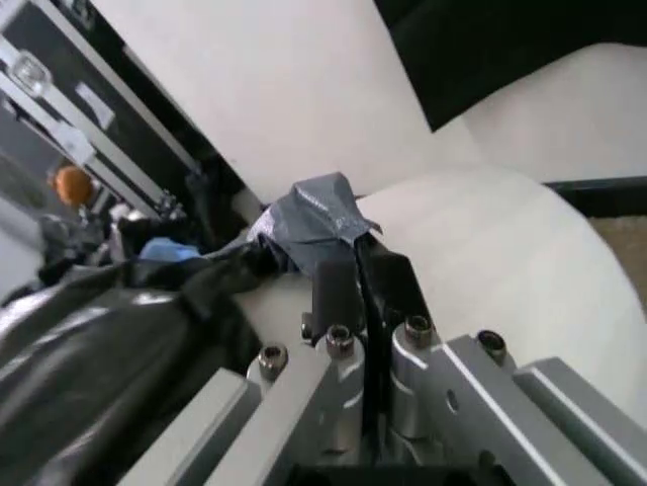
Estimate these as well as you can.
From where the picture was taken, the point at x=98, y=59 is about 110 centimetres away.
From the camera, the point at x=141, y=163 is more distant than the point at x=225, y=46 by 61 centimetres.
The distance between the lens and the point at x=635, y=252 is 40 centimetres.
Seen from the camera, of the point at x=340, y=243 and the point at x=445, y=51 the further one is the point at x=445, y=51.
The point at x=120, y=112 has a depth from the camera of 114 centimetres.
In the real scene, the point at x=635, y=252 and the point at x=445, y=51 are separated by 30 centimetres, point to point.
